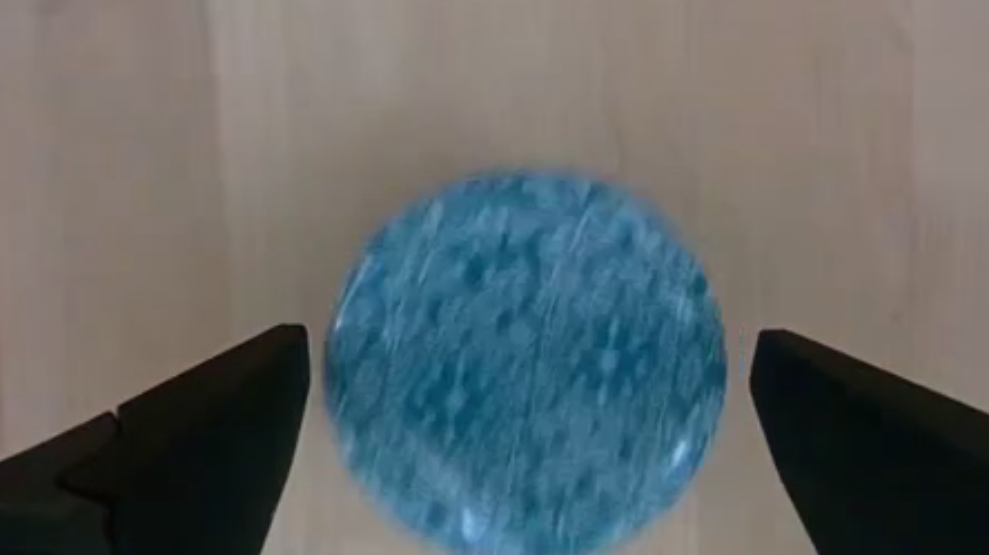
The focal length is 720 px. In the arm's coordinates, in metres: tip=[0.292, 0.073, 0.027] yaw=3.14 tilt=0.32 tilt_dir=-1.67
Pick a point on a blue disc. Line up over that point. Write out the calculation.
Blue disc: pixel (526, 355)
Going straight down, the gripper lands at: (527, 358)
Error right in the picture ≈ 0.000 m
Error up in the picture ≈ 0.001 m
Picture right, in the arm's axes = (cos(yaw), sin(yaw)) = (cos(3.14), sin(3.14)) = (-1.000, 0.002)
Picture up, in the arm's axes = (-sin(yaw), cos(yaw)) = (-0.002, -1.000)
Move = error right × picture right + error up × picture up = 0.000 × (-1.000, 0.002) + 0.001 × (-0.002, -1.000) = (0.000, -0.001) m
Goal = tip + move = (0.292, 0.073) + (0.000, -0.001) = (0.292, 0.072) m
Distance to move = √(0.000² + (-0.001)²) = 0.001 m
Already lined up (within 0.02 m)? 0.001 < 0.02, so yes
